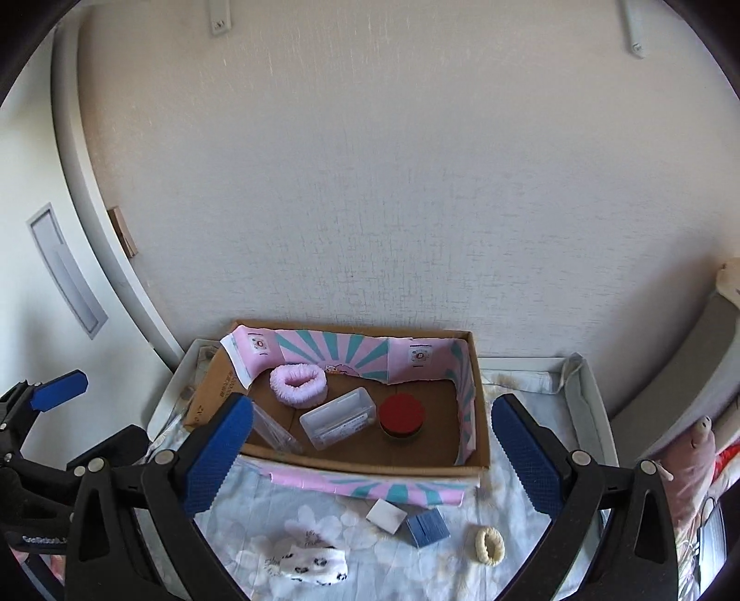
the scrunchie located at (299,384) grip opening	0.07 m
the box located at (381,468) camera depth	0.21 m
